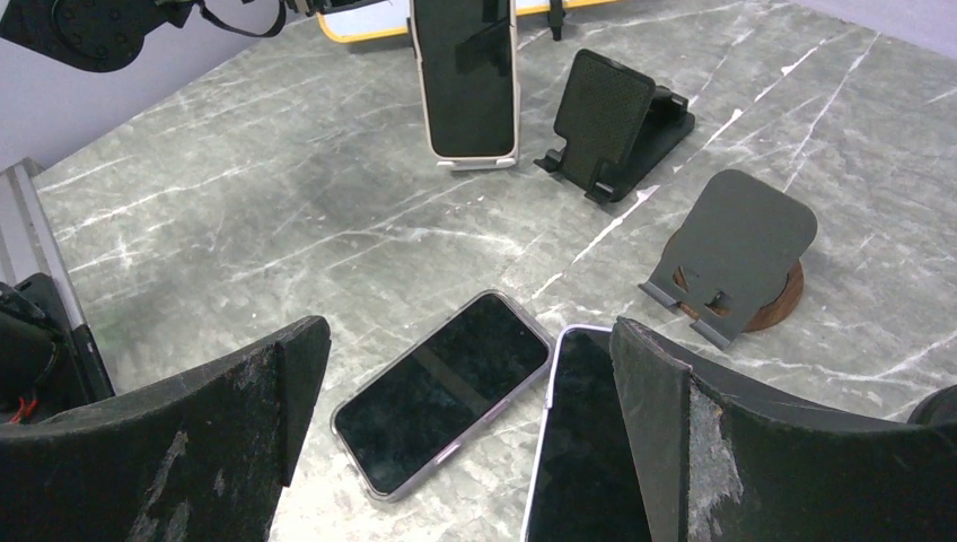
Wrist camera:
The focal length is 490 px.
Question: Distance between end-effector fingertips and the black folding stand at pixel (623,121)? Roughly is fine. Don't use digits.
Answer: ten inches

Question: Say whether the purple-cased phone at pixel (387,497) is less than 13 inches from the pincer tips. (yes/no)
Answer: yes

